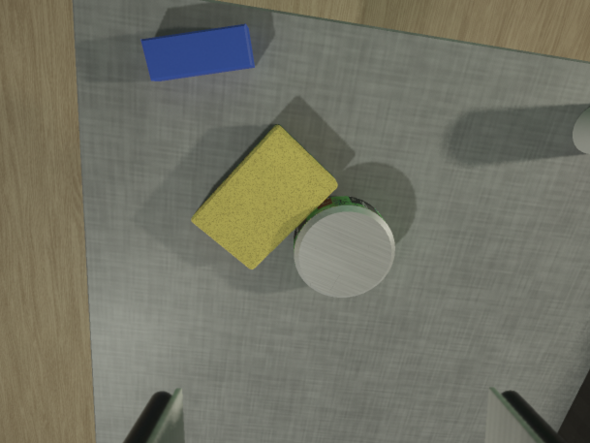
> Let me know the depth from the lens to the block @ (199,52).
0.259 metres
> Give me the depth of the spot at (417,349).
0.383 metres
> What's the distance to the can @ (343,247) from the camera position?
0.302 metres
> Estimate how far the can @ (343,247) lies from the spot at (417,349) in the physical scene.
0.162 metres
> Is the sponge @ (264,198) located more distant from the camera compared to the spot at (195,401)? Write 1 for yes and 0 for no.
0
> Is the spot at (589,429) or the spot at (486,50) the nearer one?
The spot at (486,50)
